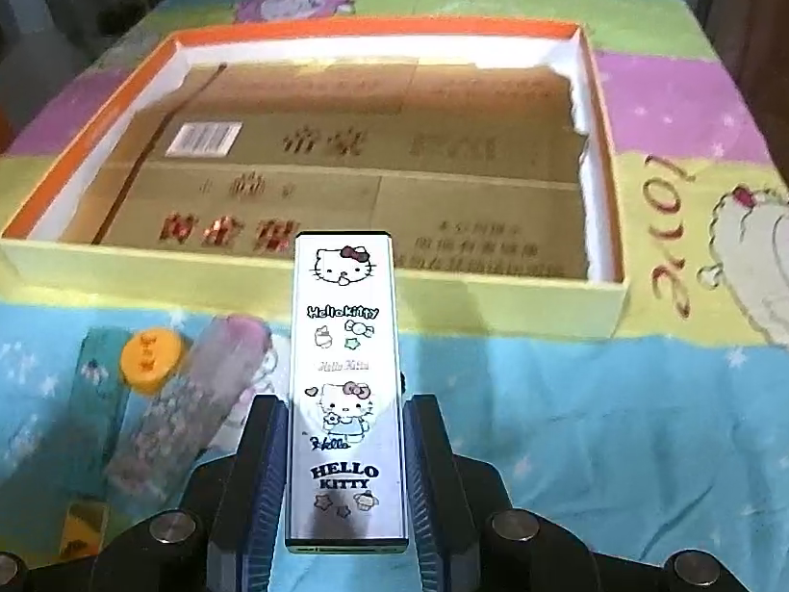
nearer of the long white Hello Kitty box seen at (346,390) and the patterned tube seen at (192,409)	long white Hello Kitty box
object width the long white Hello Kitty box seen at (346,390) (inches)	1.0
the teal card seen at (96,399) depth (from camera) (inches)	9.0
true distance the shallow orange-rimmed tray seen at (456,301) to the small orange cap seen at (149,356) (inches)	5.0
